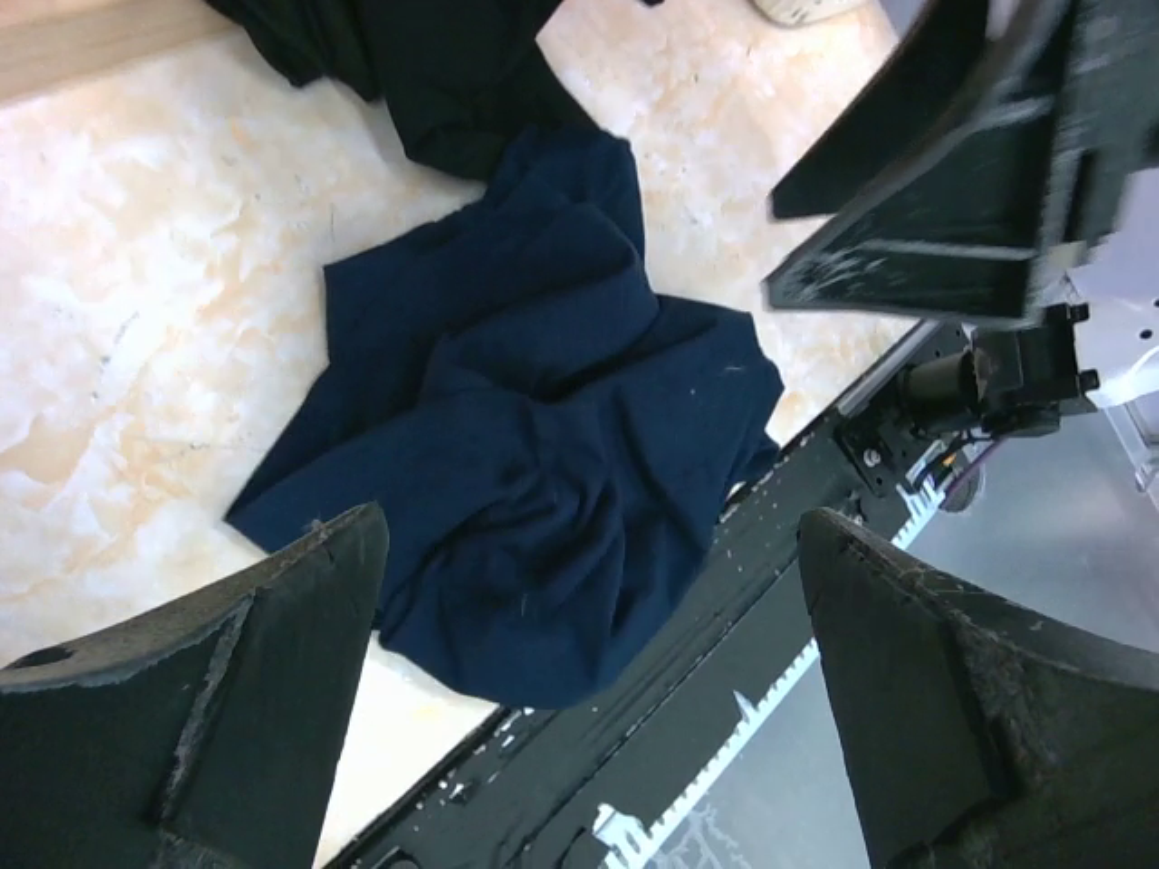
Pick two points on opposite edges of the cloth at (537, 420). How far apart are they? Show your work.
Real size ≈ 26.6 cm
Endpoints: (340, 263), (705, 554)
Size in the image = √((705 − 340)² + (554 − 263)²) = 467 px
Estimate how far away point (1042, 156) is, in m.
0.189
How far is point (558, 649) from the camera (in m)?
0.359
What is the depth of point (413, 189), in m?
0.433
